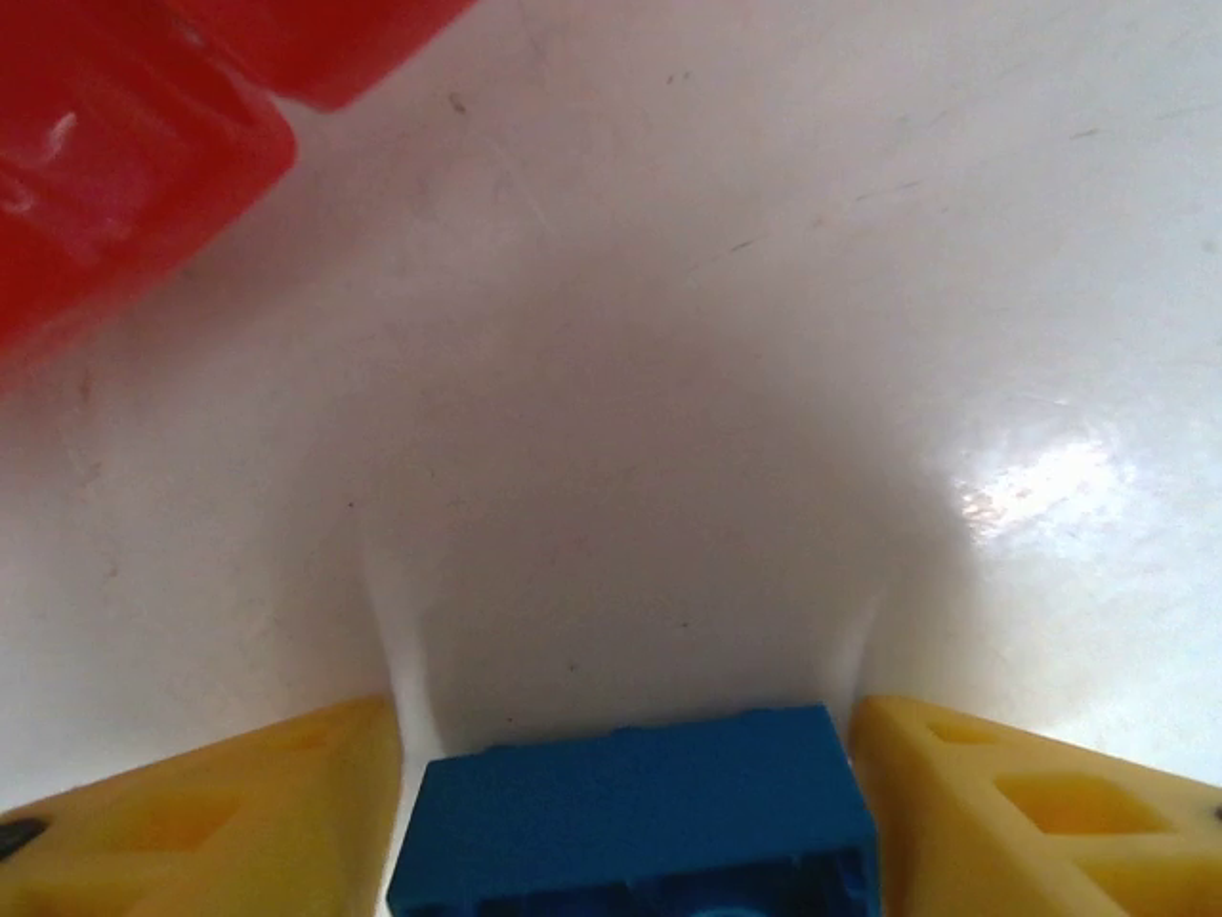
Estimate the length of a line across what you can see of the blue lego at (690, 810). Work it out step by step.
Physical size ≈ 4.7 cm
Endpoints: (415, 810), (867, 810)
Apparent size = 867 - 415 = 452 px
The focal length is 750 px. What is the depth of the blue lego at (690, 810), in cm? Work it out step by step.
Depth = focal length · physical size / apparent size = 750 · 4.7 / 452 = 7.8 cm
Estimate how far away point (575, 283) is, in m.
0.075
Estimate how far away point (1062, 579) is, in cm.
8.7
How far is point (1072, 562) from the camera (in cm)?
8.7
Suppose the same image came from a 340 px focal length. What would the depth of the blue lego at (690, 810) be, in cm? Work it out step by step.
Depth = focal length · physical size / apparent size = 340 · 4.7 / 452 = 3.5 cm
